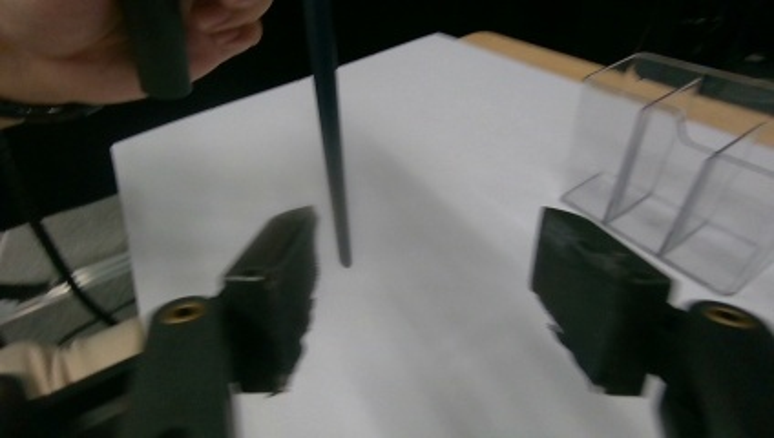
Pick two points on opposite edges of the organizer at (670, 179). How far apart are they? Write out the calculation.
Actual span ≈ 12.4 cm
Opposite edges: (660, 258), (699, 67)
Span in pixels = √((699 - 660)² + (258 - 67)²) = 195 px
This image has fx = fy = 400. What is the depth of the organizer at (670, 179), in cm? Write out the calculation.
Depth = focal length × actual span / span in pixels = 400 × 12.4 / 195 = 25.4 cm
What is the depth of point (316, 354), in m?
0.246
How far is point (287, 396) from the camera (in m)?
0.228
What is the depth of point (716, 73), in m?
0.241
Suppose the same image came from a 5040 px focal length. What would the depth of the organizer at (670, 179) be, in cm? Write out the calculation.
Depth = focal length × actual span / span in pixels = 5040 × 12.4 / 195 = 320.5 cm
